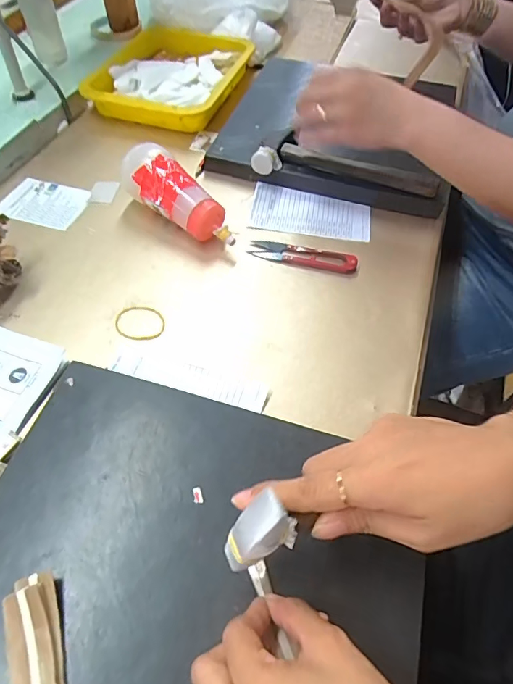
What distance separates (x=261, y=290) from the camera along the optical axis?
0.483 m

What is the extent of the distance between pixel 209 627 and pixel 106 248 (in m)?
0.386

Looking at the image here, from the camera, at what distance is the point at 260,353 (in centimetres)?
42.9

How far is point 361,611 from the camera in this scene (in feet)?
0.962

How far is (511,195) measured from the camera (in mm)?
444

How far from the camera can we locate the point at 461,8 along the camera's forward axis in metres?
0.642

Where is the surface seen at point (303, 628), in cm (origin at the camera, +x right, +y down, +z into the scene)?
(2.5, 15.4, 24.8)

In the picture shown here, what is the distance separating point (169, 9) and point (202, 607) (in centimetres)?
84.0

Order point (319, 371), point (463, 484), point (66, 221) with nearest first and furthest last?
point (463, 484) → point (319, 371) → point (66, 221)

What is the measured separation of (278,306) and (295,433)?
152mm

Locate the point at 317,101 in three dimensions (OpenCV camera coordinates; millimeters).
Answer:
(63, -247, 471)

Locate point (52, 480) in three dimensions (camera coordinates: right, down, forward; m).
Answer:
(-0.148, 0.100, 0.333)

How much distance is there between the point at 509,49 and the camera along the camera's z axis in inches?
26.60

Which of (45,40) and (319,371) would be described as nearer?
(319,371)

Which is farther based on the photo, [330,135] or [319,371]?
[330,135]

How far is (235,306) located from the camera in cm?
47.1

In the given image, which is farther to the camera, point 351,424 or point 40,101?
point 40,101

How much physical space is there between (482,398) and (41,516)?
98.4 cm

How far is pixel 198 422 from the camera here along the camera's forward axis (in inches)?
14.44

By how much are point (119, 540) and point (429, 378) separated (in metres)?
0.485

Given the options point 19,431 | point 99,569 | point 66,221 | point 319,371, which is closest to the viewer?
point 99,569

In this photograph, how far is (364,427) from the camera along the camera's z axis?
1.272ft

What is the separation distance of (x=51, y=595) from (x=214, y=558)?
0.336ft
